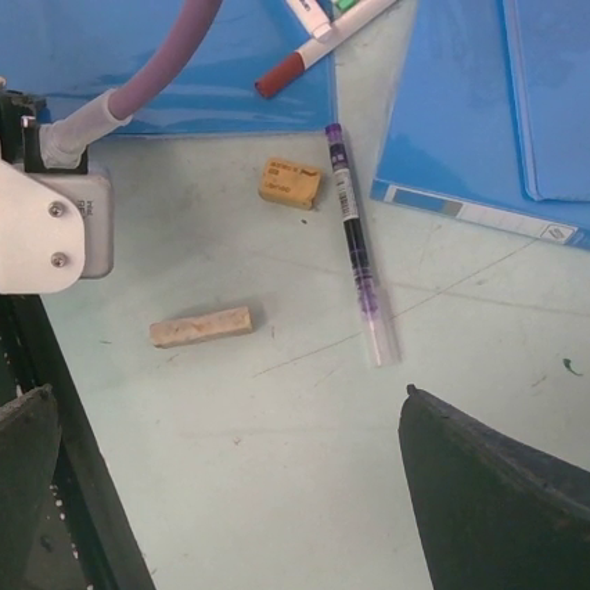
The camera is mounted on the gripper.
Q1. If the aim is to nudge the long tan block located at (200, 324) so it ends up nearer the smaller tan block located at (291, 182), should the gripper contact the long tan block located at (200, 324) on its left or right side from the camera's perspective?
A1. left

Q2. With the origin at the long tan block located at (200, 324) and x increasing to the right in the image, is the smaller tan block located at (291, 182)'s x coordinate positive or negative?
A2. positive

